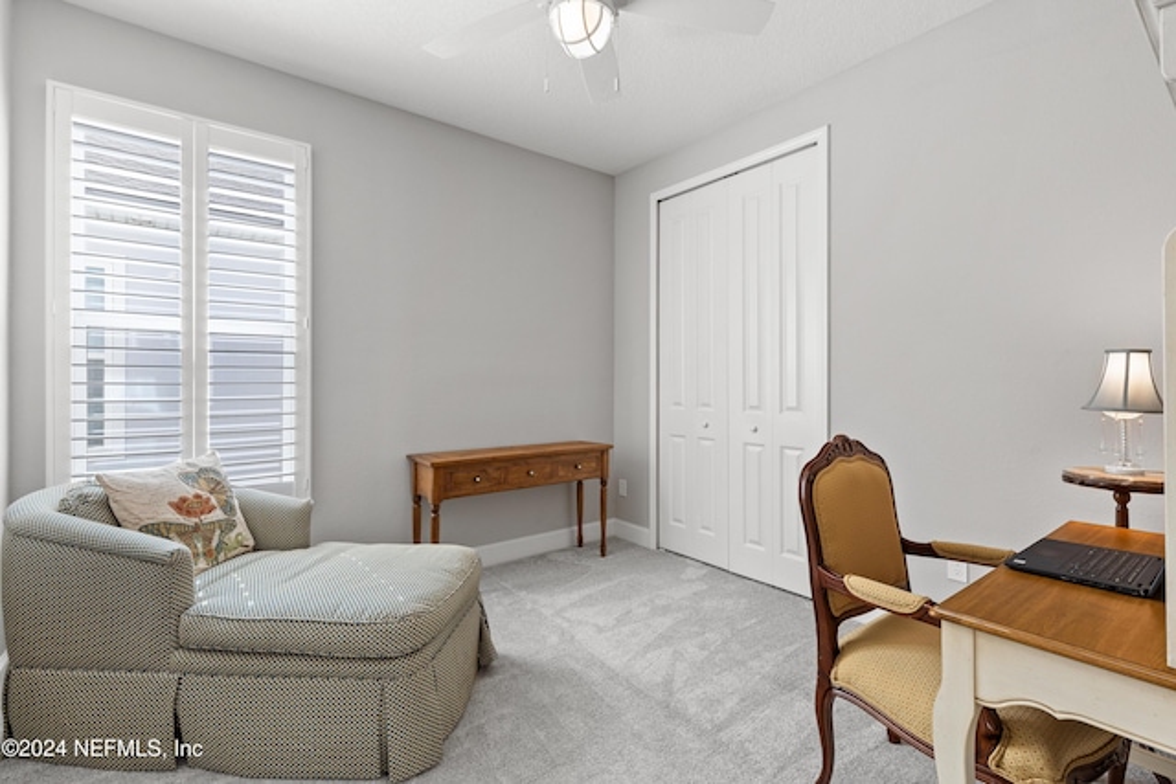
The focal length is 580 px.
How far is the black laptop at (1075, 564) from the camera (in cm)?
127.2
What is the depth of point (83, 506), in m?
1.935
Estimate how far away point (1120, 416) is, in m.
1.793
